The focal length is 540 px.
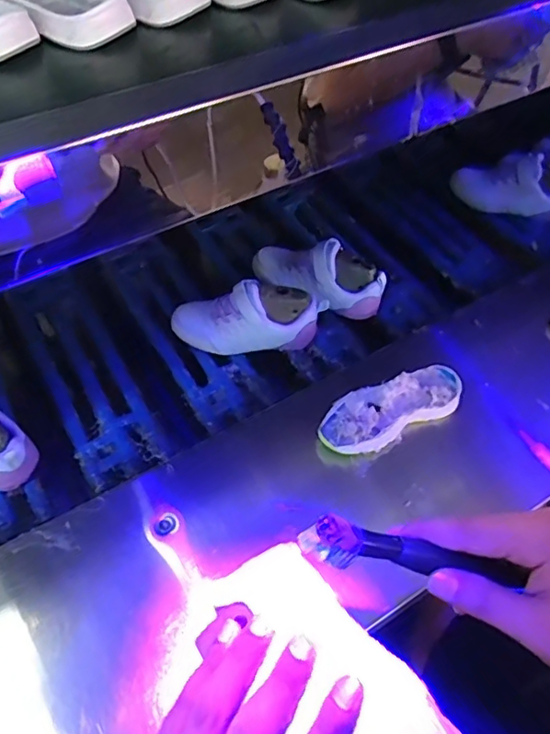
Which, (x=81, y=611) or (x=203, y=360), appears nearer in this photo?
(x=81, y=611)

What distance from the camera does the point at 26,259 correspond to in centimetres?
90.6

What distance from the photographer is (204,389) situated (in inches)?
26.63

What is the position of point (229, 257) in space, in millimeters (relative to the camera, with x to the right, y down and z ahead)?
(-70, -170, 837)

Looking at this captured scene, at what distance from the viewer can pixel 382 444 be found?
0.58m

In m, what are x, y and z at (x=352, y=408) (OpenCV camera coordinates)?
(0.082, 0.044, 0.568)

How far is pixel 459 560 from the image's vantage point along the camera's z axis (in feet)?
1.01

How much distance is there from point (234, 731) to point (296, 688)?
0.03 m

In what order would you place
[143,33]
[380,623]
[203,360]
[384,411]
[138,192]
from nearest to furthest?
[143,33] < [380,623] < [384,411] < [203,360] < [138,192]

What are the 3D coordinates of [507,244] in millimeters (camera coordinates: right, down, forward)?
(381, -201, 886)

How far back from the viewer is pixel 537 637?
285 millimetres

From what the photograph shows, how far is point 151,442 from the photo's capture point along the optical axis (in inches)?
25.11

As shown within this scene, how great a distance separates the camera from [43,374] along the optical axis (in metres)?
0.69

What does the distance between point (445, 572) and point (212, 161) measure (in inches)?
36.53

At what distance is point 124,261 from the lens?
0.84m

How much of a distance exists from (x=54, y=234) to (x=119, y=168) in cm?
18.5

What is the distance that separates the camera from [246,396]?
68.0 cm

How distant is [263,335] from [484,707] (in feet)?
1.54

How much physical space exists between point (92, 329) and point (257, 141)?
0.50m

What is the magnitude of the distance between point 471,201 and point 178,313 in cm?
54.4

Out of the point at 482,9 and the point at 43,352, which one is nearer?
the point at 43,352

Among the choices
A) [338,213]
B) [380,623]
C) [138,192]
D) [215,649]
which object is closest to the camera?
[215,649]

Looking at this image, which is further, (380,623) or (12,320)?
(12,320)
